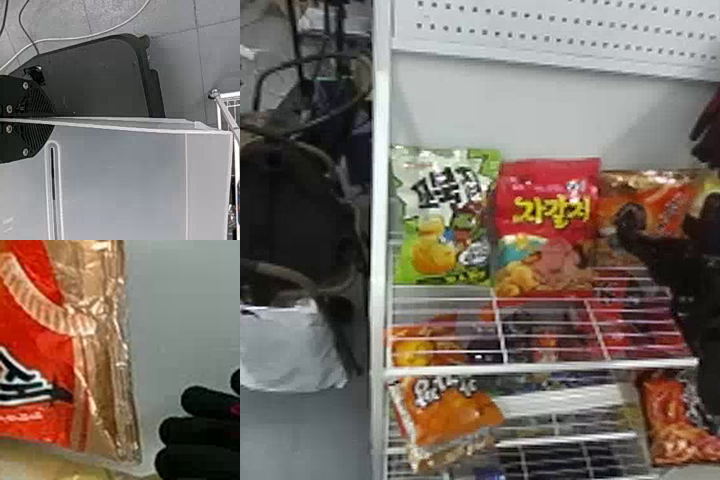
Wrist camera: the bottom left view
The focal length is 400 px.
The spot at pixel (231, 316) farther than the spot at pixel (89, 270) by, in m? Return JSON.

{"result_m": 0.06}

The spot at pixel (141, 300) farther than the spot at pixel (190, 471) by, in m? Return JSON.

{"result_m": 0.07}

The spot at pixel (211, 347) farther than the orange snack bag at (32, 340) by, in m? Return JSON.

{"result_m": 0.06}

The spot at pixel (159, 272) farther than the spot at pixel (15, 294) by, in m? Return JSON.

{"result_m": 0.06}

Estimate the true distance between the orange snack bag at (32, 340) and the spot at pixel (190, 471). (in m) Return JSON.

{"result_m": 0.08}

